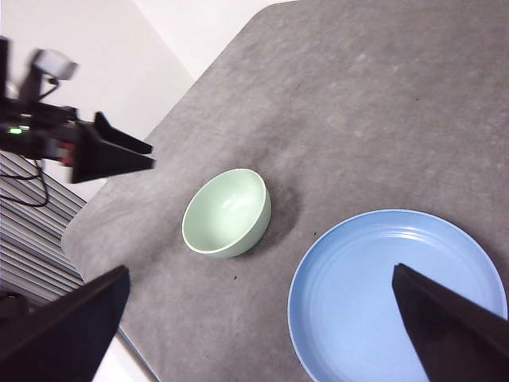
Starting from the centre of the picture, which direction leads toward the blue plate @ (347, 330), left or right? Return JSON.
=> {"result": "right"}
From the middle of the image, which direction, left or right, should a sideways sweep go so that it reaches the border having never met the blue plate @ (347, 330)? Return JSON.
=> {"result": "left"}
